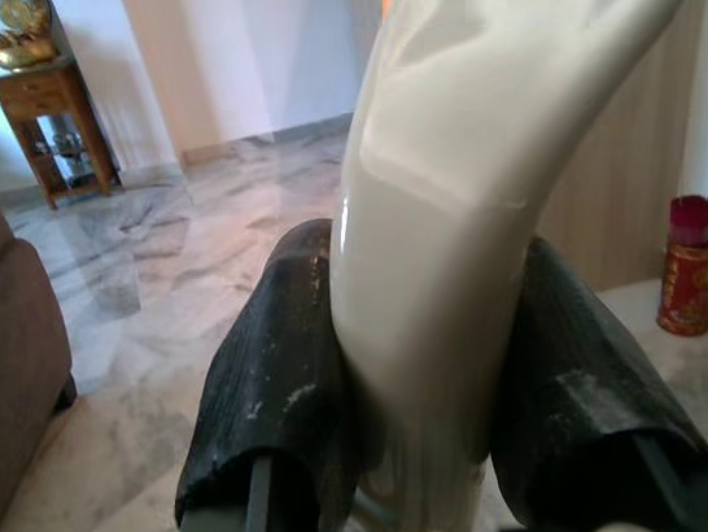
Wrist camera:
> In terms of depth, which comes first from the camera: the point at column 681, row 290 or the point at column 335, row 292? Answer in a sentence.
The nearer one is the point at column 335, row 292.
> Which object has the greater depth, the point at column 672, row 257 or the point at column 418, row 511? Answer in a sentence.
That's the point at column 672, row 257.
> Report the depth value at the point at column 396, row 357. (in cm) Tell me briefly.
6.2 cm or so.
> Report the depth value at the point at column 407, row 417. (in cm) Tell me briefly.
Estimated at 6.5 cm.
> How much distance lies between the point at column 681, row 290 and the point at column 617, row 78, point to point? (in cm) Answer in a sentence.
That's roughly 122.9 cm.
